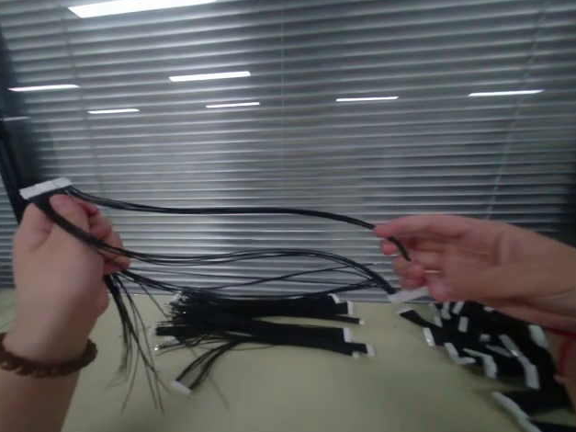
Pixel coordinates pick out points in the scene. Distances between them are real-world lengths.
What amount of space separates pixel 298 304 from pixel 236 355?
0.615 ft

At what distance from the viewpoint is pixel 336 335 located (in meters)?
0.441

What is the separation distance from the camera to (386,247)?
0.753 ft

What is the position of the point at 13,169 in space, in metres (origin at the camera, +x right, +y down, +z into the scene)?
(-0.528, -0.123, 0.502)

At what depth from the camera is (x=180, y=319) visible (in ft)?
1.536

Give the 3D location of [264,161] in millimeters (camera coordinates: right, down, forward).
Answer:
(-49, -144, 595)

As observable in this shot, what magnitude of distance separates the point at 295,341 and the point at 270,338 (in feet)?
0.128

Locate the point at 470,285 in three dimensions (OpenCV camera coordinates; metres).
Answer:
(0.102, 0.053, 0.179)

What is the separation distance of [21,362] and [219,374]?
26.8 cm

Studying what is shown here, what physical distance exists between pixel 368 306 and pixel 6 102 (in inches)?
32.72

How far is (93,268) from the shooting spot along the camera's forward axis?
16.3cm

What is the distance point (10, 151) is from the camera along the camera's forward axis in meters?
0.496

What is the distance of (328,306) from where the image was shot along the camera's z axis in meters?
0.535

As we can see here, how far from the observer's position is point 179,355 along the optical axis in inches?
14.64

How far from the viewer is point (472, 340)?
433 mm

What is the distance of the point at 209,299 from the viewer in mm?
551

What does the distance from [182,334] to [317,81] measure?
59.2 centimetres
